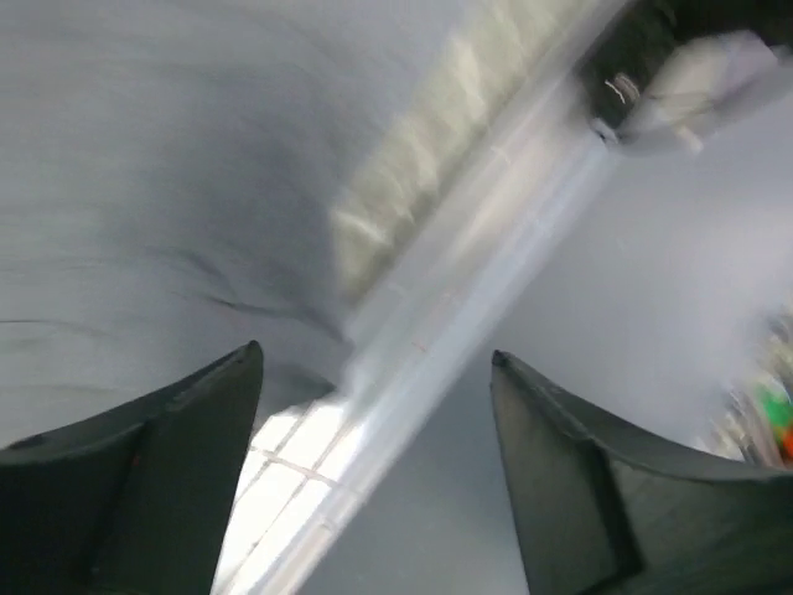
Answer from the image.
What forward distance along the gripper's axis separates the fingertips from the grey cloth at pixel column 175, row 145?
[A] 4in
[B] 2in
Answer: [A]
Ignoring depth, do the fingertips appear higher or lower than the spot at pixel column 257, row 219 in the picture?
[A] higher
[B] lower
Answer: [B]
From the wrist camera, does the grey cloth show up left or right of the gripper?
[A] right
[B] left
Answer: [B]
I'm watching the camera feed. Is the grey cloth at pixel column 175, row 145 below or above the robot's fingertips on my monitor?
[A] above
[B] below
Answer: [A]
